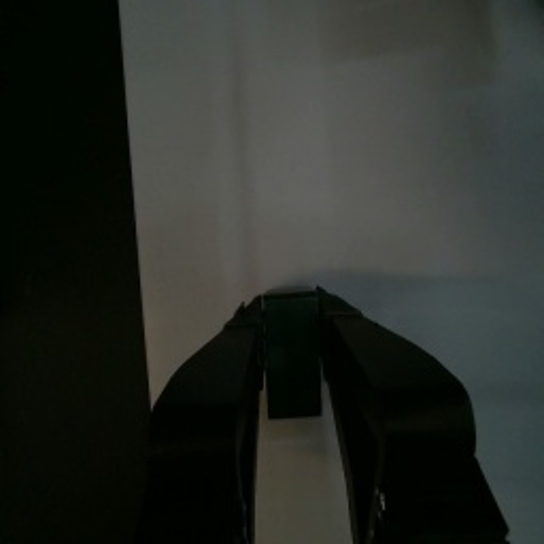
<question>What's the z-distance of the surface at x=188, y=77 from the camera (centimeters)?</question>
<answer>16.2 cm</answer>
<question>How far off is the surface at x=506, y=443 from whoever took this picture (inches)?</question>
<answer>6.0 in</answer>
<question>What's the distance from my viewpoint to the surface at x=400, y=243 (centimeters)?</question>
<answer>15.4 cm</answer>
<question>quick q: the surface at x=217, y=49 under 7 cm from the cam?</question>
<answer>no</answer>
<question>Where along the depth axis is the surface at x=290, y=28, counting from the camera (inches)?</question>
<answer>6.2 in</answer>
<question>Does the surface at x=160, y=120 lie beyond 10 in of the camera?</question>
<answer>no</answer>
